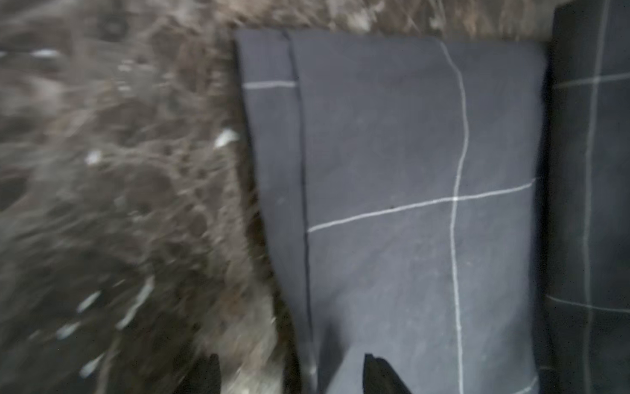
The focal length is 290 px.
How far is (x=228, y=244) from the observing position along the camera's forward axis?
3.72 inches

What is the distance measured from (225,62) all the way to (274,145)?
3.0 centimetres

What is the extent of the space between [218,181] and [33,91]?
2.10 inches

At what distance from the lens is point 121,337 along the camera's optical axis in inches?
3.19

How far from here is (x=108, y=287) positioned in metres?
0.080

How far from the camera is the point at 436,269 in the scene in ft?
0.390

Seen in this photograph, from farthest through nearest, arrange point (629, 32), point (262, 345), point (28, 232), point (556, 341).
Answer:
1. point (556, 341)
2. point (629, 32)
3. point (262, 345)
4. point (28, 232)

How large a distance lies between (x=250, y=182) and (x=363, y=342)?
7.1 cm

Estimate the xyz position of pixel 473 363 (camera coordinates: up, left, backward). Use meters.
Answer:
(-0.069, -0.070, -0.129)

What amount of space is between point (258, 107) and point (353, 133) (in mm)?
35

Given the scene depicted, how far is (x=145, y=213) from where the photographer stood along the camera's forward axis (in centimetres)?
8.5

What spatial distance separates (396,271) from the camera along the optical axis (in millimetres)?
113

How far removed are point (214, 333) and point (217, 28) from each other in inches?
3.70

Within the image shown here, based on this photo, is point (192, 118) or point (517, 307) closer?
point (192, 118)

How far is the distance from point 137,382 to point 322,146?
93 mm

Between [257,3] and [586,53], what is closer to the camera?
[257,3]

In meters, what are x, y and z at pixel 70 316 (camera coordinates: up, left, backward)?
(-0.032, 0.070, -0.076)

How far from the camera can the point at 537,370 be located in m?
0.147

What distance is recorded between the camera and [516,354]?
0.461 ft

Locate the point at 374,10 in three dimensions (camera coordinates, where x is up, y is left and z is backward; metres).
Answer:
(0.069, -0.023, -0.118)

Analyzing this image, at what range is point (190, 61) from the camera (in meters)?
0.091

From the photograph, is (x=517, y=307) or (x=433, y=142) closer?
(x=433, y=142)

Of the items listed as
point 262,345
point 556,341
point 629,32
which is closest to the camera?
point 262,345
